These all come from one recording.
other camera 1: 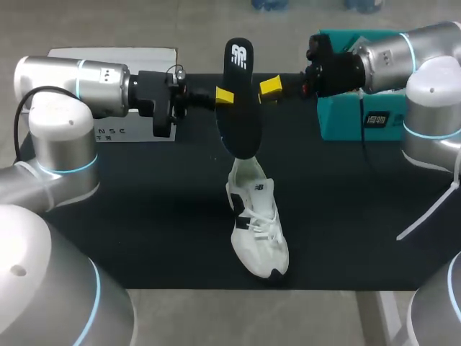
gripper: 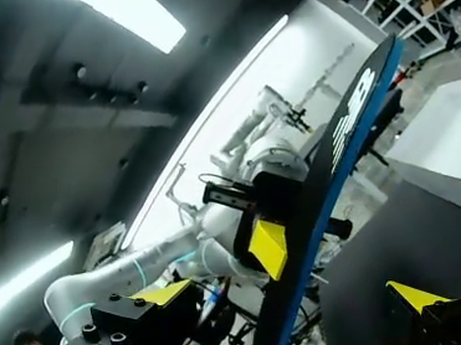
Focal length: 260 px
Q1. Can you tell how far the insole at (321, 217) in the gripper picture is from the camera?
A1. Approximately 0.10m

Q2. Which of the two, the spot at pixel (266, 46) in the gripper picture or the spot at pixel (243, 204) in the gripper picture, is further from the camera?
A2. The spot at pixel (266, 46) in the gripper picture

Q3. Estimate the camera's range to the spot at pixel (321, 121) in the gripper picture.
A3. Approximately 3.98m

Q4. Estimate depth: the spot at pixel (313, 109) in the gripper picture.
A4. Approximately 3.97m

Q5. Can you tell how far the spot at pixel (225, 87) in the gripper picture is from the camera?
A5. Approximately 4.63m

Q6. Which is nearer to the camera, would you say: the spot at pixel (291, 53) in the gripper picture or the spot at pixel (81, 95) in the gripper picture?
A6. The spot at pixel (81, 95) in the gripper picture

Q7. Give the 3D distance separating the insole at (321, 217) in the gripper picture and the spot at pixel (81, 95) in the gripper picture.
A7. Approximately 3.15m

